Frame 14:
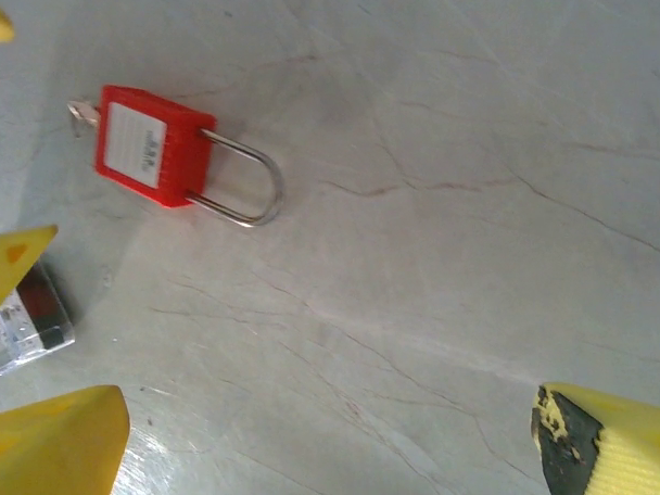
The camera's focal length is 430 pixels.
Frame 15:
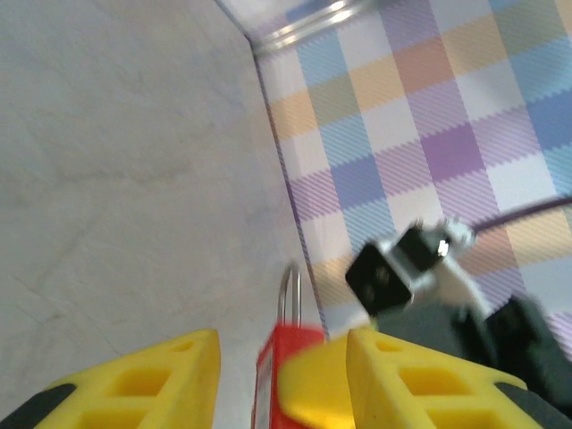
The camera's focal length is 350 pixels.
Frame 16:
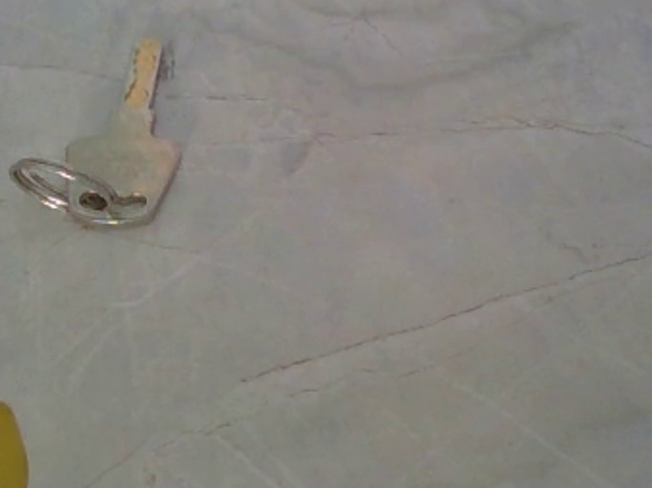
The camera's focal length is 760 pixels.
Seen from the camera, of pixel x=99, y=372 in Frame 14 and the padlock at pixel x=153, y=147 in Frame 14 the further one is pixel x=99, y=372 in Frame 14.
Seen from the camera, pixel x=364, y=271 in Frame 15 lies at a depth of 206 millimeters.
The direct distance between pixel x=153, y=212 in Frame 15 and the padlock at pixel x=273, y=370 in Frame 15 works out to 189 millimeters.
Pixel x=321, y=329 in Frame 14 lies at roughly 176 millimeters from the camera.
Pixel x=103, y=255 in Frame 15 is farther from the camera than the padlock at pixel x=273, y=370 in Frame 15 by 94 millimeters.
